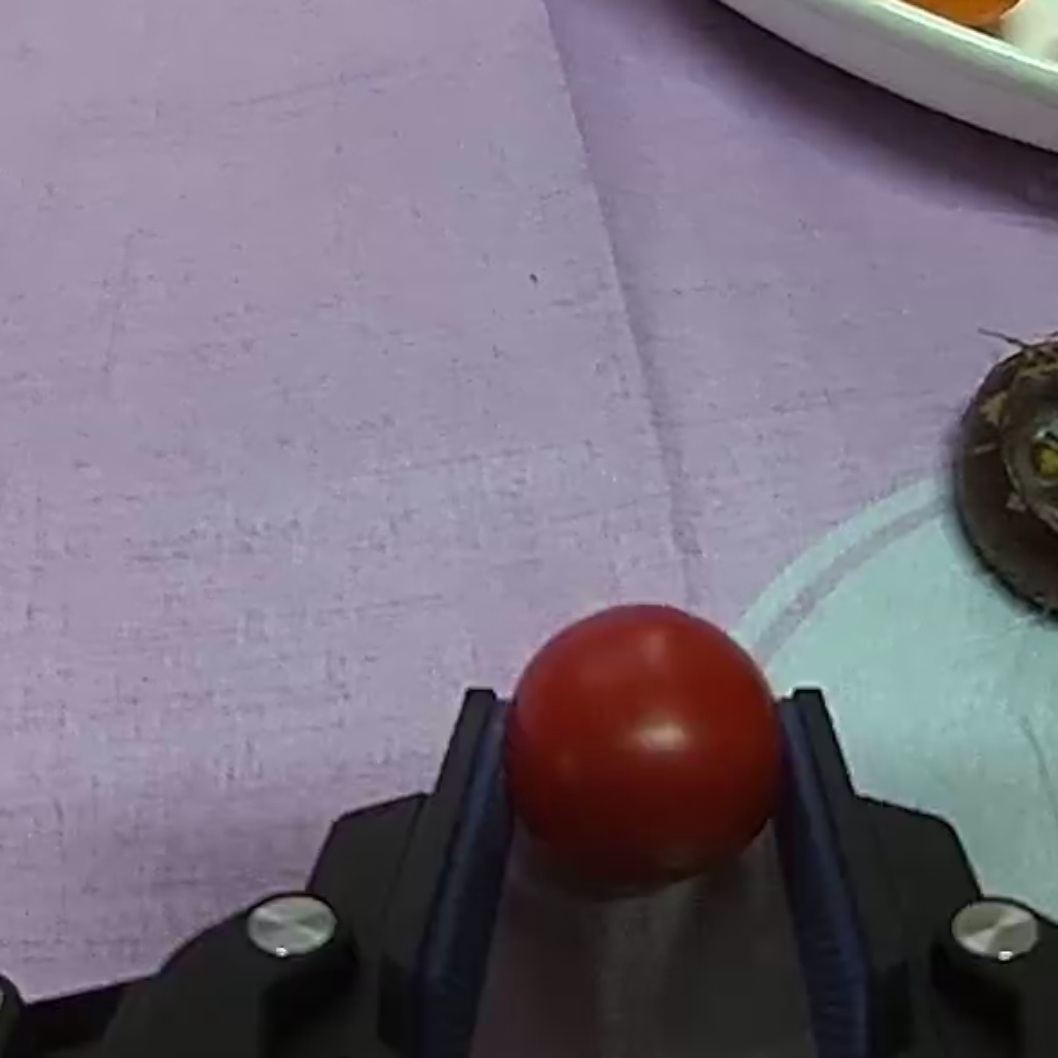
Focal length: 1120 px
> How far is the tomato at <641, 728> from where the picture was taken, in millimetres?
104 millimetres
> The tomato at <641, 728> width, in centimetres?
2.7 centimetres
